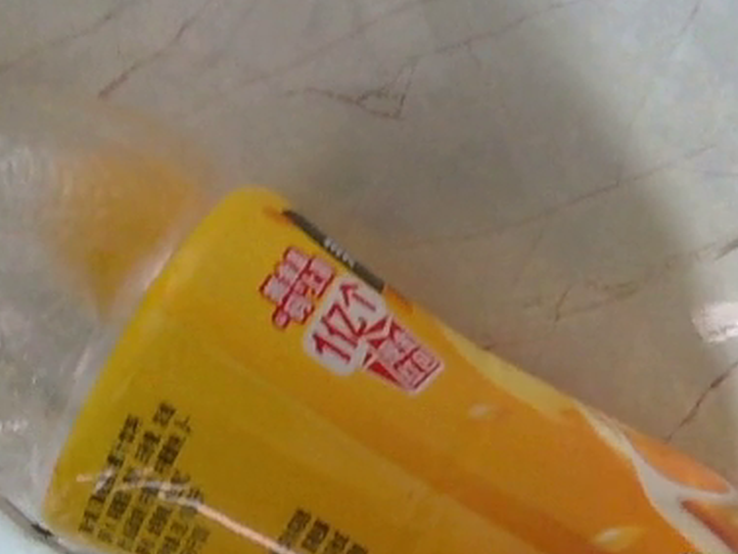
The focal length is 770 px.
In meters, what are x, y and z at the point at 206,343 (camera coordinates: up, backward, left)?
(-0.009, -0.096, 0.021)

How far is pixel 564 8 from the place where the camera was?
0.414 feet

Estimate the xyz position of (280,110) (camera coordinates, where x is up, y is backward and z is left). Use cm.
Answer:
(3.0, -13.8, 1.6)

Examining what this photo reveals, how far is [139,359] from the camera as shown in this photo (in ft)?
0.311

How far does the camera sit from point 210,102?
0.139 metres

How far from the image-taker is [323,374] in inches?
3.91

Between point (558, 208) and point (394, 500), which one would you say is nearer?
point (394, 500)

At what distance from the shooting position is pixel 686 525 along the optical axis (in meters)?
0.108

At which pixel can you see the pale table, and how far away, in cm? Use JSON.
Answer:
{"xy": [525, 36], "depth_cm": 12.8}

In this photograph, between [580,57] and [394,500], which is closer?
[394,500]

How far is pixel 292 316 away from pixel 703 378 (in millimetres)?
82

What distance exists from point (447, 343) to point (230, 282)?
3.3cm

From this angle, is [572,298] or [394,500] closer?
[394,500]

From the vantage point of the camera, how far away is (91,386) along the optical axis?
9.9 cm

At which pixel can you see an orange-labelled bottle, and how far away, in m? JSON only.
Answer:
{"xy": [294, 466], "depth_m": 0.097}

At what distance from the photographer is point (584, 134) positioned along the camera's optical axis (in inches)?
5.21

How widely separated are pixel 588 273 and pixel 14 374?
9.6 centimetres

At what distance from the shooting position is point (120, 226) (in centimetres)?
10.4
